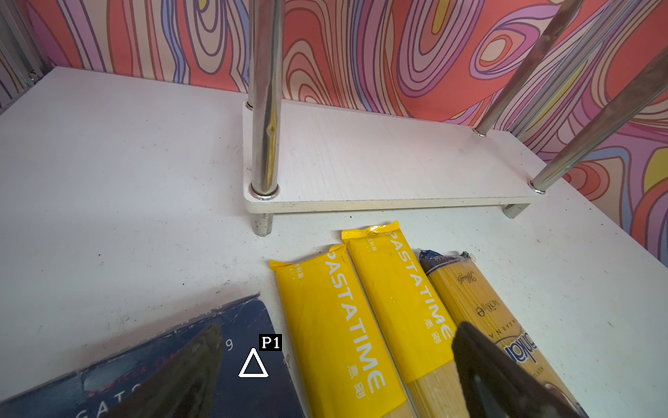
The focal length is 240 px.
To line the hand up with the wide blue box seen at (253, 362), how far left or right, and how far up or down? 0.052 m left / 0.065 m down
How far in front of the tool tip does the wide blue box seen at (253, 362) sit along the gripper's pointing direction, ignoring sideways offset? 0.033 m
